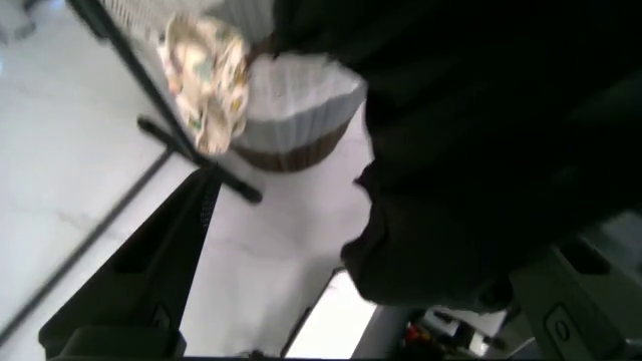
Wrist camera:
<question>Estimate depth: point 322,234. A rough figure will do.</question>
<answer>83 centimetres</answer>
<question>What is the depth value of point 335,247? A rough figure will do.</question>
<answer>82 centimetres</answer>
<question>How long would a straight line from point 77,264 to point 18,140 be? A rough figure will do.</question>
<answer>40 centimetres</answer>
<question>camera distance: point 167,139 less than point 77,264? True or false?</question>
<answer>false</answer>
<question>How far do you reckon point 335,247 is from point 322,234? A rough figure will do.</question>
<answer>5 centimetres</answer>
